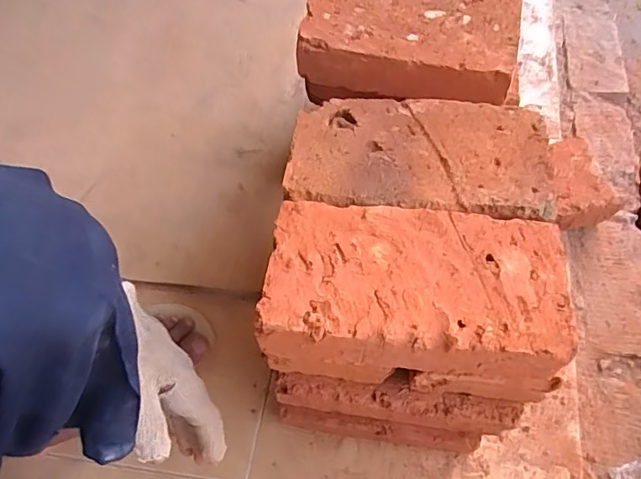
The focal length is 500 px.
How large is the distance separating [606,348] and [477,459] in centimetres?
20.1

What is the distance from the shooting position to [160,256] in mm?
622

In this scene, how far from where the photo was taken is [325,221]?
34.6 centimetres

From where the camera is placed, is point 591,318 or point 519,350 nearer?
point 519,350

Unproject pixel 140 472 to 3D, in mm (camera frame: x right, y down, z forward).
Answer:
(-182, 238, 510)

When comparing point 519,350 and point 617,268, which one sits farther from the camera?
point 617,268

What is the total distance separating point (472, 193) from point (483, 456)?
0.968ft

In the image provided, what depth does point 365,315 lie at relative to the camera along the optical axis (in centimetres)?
30.4

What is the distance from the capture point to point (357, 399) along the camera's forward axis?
38.2 cm

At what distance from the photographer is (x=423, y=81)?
0.443m

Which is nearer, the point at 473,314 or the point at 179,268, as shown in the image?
the point at 473,314

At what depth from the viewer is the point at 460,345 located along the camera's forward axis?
0.292 metres

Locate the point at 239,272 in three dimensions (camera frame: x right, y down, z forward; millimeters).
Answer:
(-96, 40, 606)

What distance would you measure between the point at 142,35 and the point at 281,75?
9.61 inches

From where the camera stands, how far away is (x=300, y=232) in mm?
342

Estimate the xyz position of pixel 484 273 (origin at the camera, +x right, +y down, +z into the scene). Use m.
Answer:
(0.106, 0.022, 0.316)

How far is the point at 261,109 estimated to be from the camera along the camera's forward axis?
0.731 m

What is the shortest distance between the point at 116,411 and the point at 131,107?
0.534 m

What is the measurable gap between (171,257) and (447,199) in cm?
38.4

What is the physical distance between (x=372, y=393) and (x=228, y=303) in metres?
0.260

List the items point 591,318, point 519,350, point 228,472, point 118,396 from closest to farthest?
point 519,350 < point 118,396 < point 228,472 < point 591,318

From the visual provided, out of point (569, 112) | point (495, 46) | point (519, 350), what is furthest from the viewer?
point (569, 112)

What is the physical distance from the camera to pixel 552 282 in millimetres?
311
